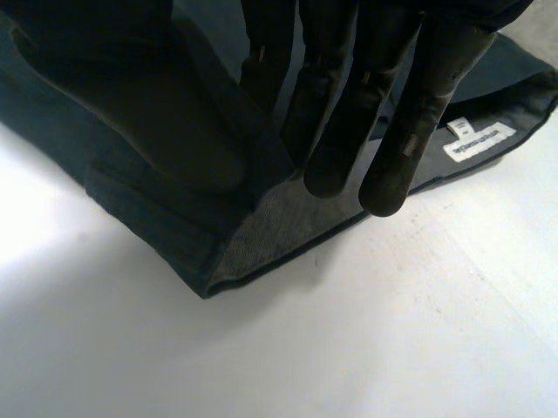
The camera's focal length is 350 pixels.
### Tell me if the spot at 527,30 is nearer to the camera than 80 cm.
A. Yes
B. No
A

